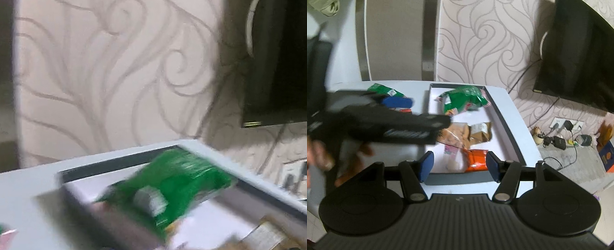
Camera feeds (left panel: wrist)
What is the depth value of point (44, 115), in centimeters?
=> Estimated at 54 centimeters.
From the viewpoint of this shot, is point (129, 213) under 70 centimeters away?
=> Yes.
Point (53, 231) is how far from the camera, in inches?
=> The camera is 12 inches from point (53, 231).
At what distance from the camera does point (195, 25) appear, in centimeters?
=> Close to 63 centimeters.
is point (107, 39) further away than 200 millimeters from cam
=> Yes.
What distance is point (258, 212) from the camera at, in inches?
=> Looks like 13 inches.
